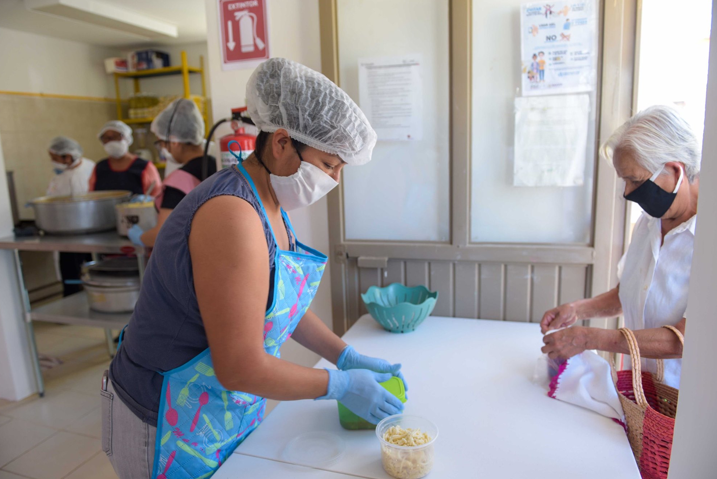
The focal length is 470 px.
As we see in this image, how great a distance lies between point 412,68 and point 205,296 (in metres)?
1.29

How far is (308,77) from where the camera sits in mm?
1073

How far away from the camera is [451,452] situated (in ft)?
3.31

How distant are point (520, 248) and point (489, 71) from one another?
2.18 ft

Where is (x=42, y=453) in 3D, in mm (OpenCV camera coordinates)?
(-1570, 1062, 2324)

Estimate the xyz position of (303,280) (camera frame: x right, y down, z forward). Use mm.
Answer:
(-131, 98, 1114)

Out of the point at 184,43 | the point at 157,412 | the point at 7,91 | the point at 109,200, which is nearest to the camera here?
the point at 157,412

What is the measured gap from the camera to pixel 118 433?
1.11 meters

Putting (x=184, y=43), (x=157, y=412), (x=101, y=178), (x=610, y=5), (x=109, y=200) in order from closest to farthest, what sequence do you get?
(x=157, y=412), (x=610, y=5), (x=109, y=200), (x=101, y=178), (x=184, y=43)

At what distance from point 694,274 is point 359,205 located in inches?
59.5

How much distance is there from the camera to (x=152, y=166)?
3.84 m

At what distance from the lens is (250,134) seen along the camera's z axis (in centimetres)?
196

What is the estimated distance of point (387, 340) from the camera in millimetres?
1630

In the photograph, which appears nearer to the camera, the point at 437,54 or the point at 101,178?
the point at 437,54

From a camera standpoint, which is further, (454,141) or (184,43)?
(184,43)

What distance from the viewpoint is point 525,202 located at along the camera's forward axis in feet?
5.90

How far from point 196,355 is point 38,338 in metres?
3.65

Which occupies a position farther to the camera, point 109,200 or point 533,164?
point 109,200

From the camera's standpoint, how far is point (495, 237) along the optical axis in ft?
6.05

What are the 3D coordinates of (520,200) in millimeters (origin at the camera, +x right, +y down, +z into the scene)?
(620, -149, 1803)

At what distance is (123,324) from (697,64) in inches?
106

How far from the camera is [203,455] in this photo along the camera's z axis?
3.41 feet

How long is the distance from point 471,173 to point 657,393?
95cm
